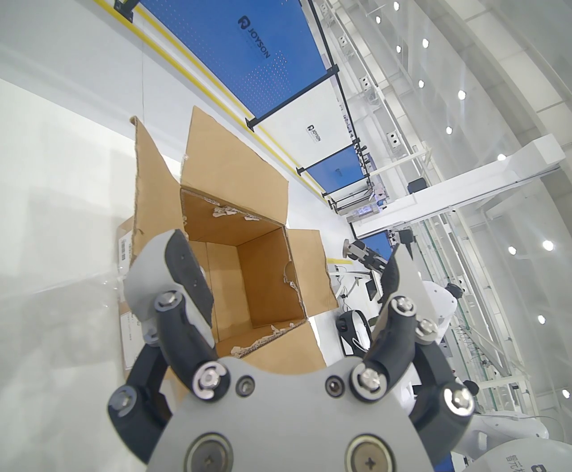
* **the spot at pixel (330, 145) range from camera:** 10.4 ft
* **further back: the spot at pixel (358, 226) or the spot at pixel (179, 18):** the spot at pixel (358, 226)
* **the spot at pixel (481, 153) z-depth:** 18.5 ft
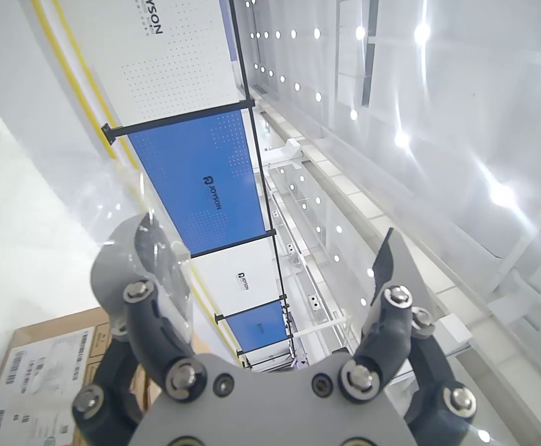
* **the spot at pixel (91, 371) range from camera:** 0.7 ft
* **further back: the spot at pixel (471, 134) or the spot at pixel (358, 40):** the spot at pixel (358, 40)
* **the spot at pixel (138, 76) z-depth:** 5.5 ft
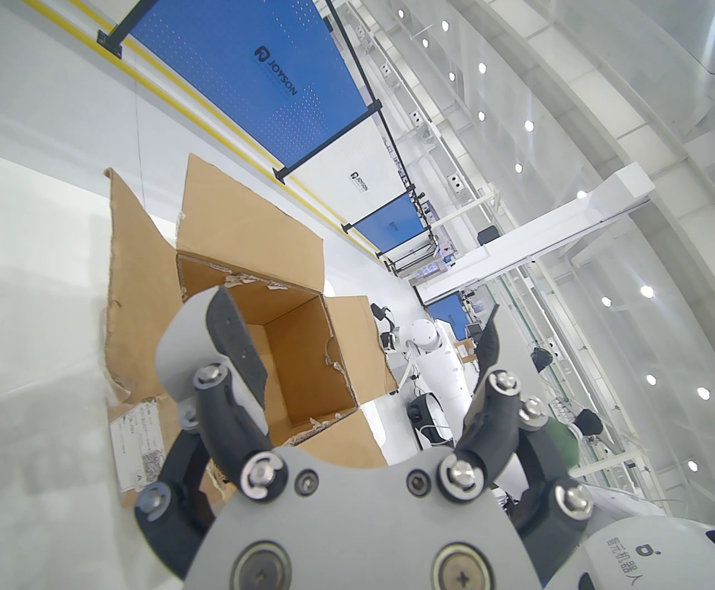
* **the spot at pixel (281, 242) range from camera:** 1.5 ft
* **further back: the spot at pixel (616, 107) or the spot at pixel (348, 434):** the spot at pixel (616, 107)
* **the spot at pixel (266, 160) z-depth:** 7.9 ft
